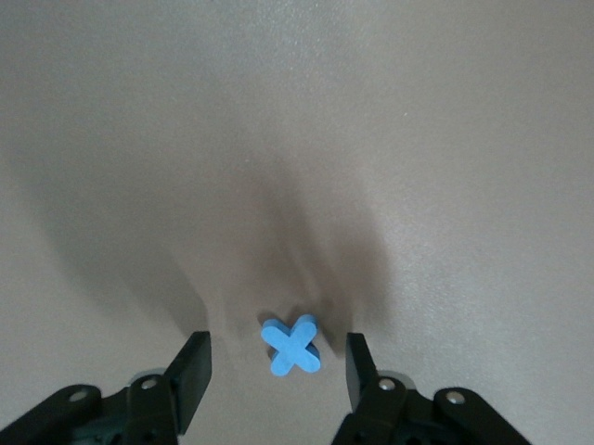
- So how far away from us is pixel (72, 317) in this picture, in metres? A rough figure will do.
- 0.16 metres.
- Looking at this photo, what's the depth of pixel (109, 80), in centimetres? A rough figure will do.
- 14 centimetres.
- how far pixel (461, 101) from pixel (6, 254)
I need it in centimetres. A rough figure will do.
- 20 centimetres.
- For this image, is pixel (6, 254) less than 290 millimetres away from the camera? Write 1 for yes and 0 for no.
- 1
